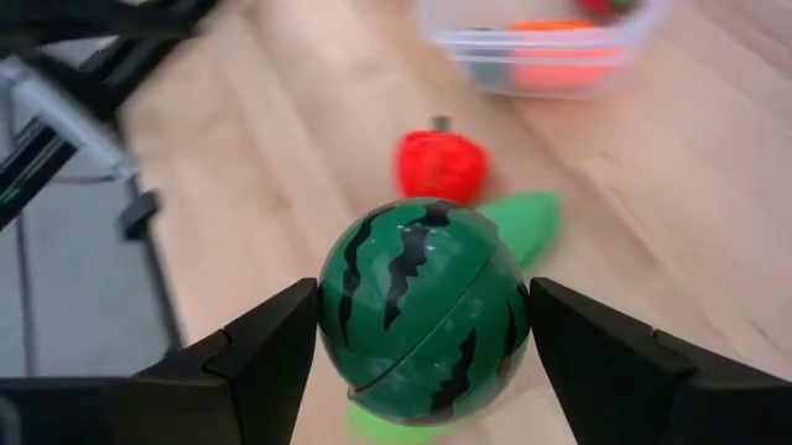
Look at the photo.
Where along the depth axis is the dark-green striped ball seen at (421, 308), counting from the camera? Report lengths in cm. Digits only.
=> 8.9
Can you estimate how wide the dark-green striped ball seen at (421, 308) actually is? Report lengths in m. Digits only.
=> 0.052
